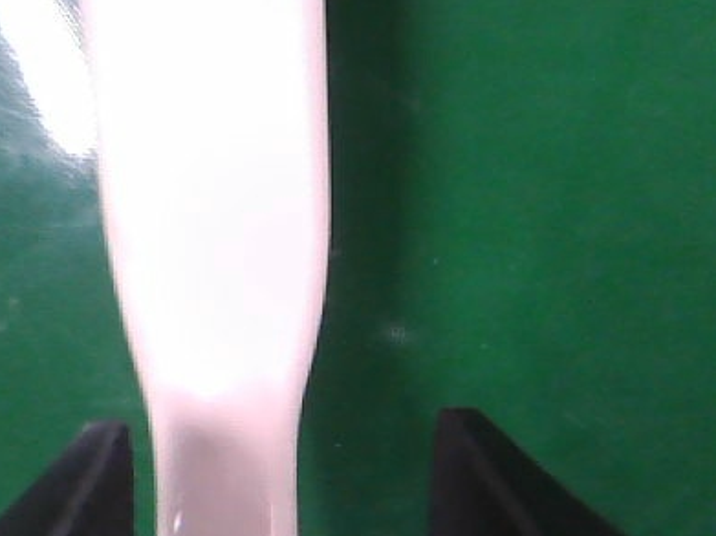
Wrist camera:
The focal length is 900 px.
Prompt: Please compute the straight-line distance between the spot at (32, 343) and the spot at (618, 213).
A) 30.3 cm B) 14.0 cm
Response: B) 14.0 cm

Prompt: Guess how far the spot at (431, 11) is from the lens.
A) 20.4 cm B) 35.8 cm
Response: A) 20.4 cm

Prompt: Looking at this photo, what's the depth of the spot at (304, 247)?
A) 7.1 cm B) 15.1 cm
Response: B) 15.1 cm

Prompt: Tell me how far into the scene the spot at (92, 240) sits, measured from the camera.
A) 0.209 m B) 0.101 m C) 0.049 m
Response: A) 0.209 m

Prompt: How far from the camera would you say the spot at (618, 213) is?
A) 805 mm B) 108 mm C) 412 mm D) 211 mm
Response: D) 211 mm

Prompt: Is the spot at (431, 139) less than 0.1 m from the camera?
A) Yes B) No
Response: B) No

